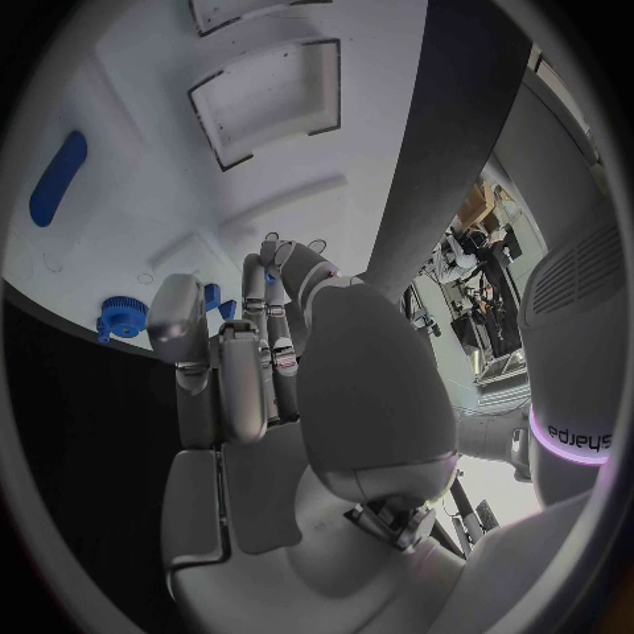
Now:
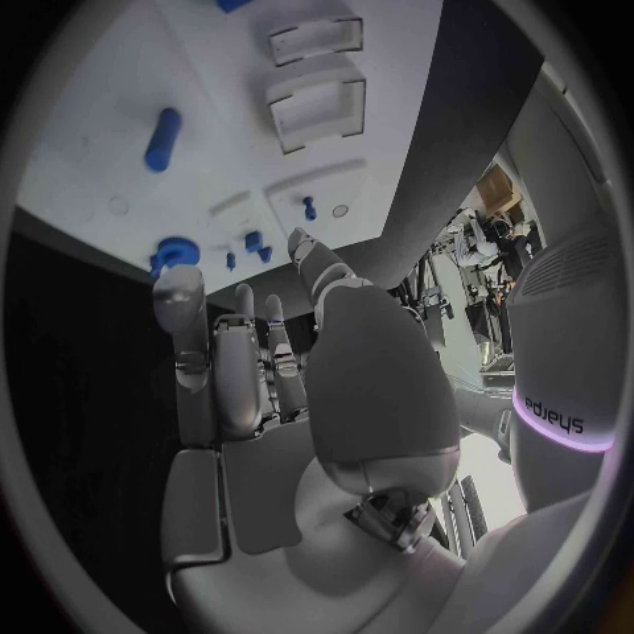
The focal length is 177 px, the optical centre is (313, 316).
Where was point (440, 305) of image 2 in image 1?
[427, 327]
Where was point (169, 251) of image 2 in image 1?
[114, 313]
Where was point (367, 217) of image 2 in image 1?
[351, 250]
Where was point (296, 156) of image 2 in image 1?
[245, 174]
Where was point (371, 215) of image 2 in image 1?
[355, 248]
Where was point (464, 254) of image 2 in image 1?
[444, 271]
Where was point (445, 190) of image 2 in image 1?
[436, 208]
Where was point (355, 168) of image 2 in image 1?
[332, 187]
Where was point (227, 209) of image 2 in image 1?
[170, 259]
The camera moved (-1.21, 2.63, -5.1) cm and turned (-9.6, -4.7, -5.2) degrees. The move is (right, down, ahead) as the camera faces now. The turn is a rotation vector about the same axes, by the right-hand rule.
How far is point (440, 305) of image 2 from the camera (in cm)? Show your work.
In image 1: (427, 327)
Lens distortion: too large to triangulate
Estimated depth ≈ 147.3 cm
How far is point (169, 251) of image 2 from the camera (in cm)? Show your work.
In image 1: (114, 313)
Lens distortion: too large to triangulate
Estimated depth ≈ 18.1 cm
